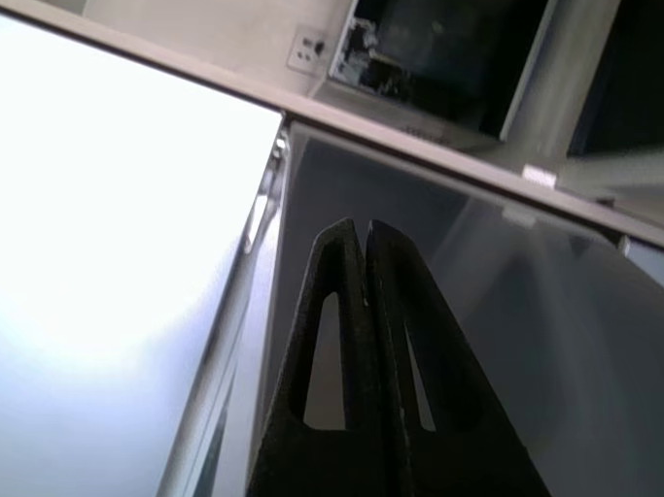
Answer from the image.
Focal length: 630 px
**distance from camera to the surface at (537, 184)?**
29.1 inches

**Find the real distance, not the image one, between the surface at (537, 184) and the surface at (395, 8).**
13.1 inches

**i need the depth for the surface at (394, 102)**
34.9 inches

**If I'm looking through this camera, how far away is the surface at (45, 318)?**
25.0 inches

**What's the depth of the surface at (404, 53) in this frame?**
34.9 inches

